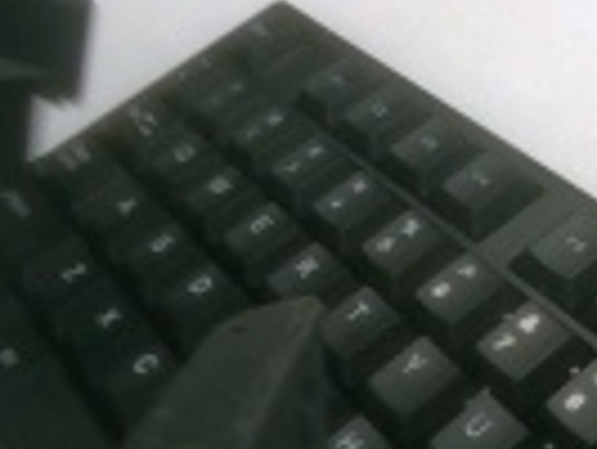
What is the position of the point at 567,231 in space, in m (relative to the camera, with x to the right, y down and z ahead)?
(0.053, 0.001, 0.188)

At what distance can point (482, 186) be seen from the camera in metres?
0.204

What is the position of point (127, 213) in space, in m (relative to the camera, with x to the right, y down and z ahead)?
(-0.038, -0.002, 0.239)

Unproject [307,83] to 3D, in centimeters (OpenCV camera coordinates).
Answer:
(0.4, -3.6, 25.6)

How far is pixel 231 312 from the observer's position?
20.6 centimetres

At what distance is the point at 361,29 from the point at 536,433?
16.7 cm

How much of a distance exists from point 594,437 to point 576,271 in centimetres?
3.6

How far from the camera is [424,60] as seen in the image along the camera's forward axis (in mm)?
280

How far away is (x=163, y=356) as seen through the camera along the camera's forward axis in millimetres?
204

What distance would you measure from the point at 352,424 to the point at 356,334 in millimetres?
21

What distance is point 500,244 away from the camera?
19.6 centimetres

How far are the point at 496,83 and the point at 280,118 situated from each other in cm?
6.2

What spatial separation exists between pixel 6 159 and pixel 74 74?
39mm

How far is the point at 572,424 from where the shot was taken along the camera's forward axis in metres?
0.158

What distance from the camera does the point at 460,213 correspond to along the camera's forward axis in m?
0.203

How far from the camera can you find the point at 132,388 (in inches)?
7.91

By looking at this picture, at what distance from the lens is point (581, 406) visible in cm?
16.0
